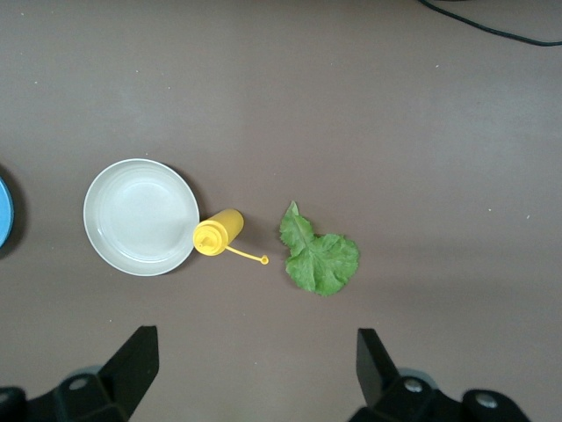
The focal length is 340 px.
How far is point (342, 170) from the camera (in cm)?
56.4
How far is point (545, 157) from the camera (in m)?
0.55
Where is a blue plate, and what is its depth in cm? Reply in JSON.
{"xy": [6, 207], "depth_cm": 58.1}
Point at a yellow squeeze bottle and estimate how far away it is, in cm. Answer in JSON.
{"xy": [213, 235], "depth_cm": 43.6}
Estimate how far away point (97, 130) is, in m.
0.57
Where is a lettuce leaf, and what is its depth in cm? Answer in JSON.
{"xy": [322, 263], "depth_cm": 57.4}
